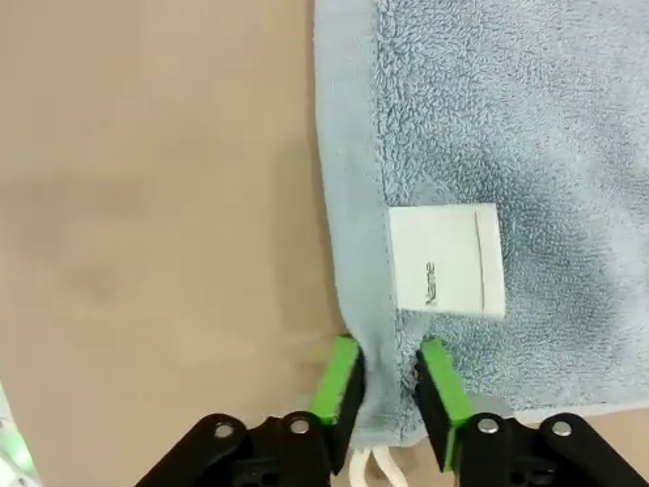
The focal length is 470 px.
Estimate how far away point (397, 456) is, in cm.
16.3
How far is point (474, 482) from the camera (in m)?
0.081
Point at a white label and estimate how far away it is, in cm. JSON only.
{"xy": [448, 258], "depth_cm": 13.8}
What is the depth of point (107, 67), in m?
0.125
